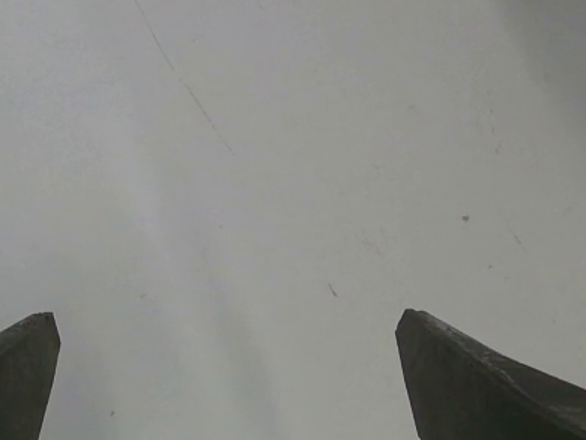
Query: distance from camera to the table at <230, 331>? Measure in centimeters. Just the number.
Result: 35.0
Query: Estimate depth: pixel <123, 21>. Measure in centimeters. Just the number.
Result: 41.2
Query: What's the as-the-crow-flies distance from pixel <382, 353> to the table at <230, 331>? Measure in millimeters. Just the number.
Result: 94
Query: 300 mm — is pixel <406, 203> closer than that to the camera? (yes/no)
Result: no
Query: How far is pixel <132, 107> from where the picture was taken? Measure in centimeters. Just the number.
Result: 39.1
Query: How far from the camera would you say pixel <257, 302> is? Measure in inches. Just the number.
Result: 14.1
